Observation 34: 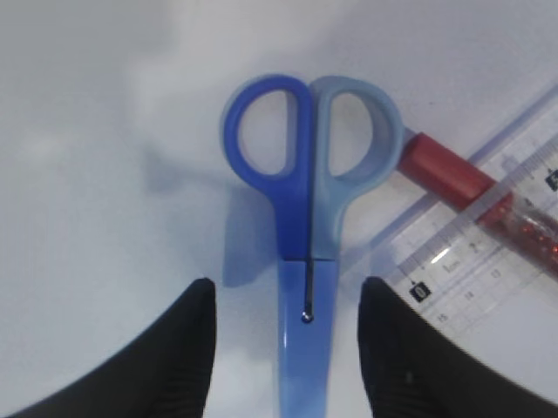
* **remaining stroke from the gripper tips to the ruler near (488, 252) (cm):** 1.5
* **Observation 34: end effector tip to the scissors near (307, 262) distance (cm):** 1.5
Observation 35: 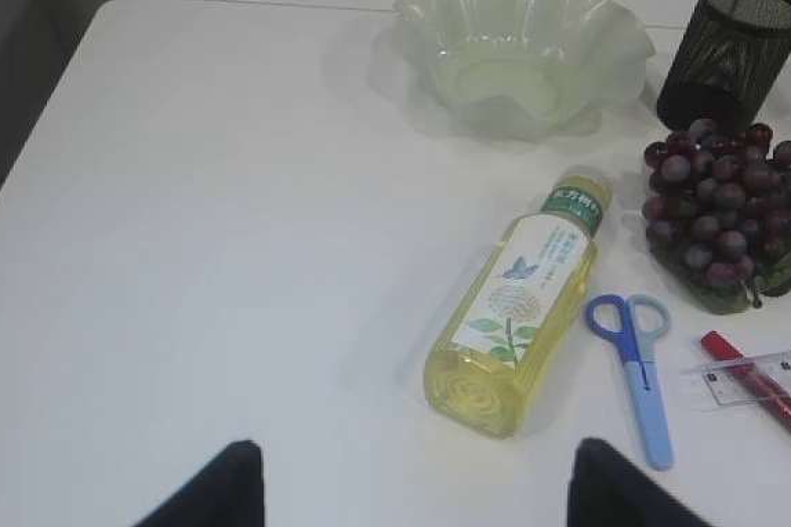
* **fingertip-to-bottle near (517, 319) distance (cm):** 25.6
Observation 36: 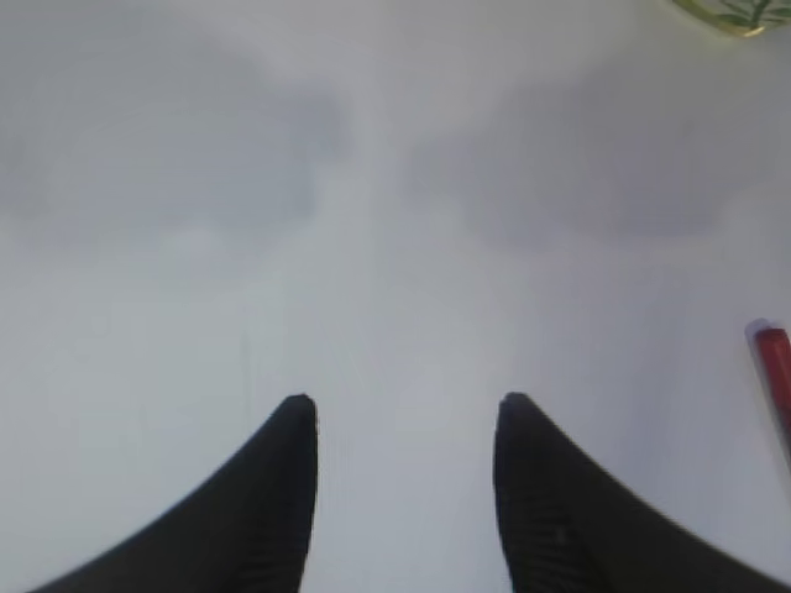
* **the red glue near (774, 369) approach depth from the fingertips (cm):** 12.6
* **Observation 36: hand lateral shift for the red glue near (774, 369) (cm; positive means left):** -15.6
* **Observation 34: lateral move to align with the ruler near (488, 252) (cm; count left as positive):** -6.1
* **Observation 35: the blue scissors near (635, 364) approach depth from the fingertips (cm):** 27.9
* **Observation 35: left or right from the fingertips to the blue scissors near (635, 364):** right
